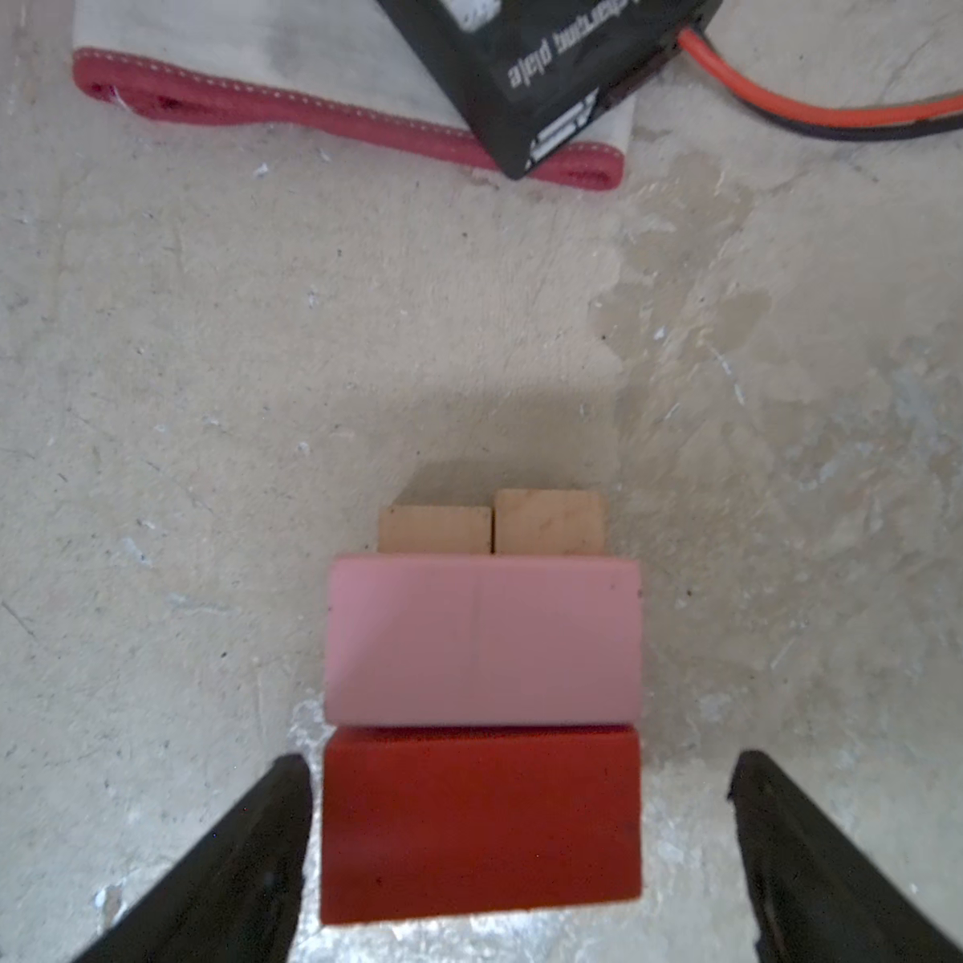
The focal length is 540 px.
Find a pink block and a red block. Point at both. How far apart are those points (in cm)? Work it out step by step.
Pink block: at (465, 639), depth ~ 10.3 cm
Red block: at (469, 820), depth ~ 9.7 cm
Difference across the image ~ 2.9 cm
Depth difference = 10.3 - 9.7 = 0.6 cm
Straight-line distance = sqrt(difference across the image**2 + depth difference**2) = sqrt(2.9**2 + 0.6**2) = 3.0 cm
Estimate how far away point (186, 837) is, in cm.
12.3
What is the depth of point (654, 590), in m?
0.14
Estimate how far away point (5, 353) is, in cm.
12.7
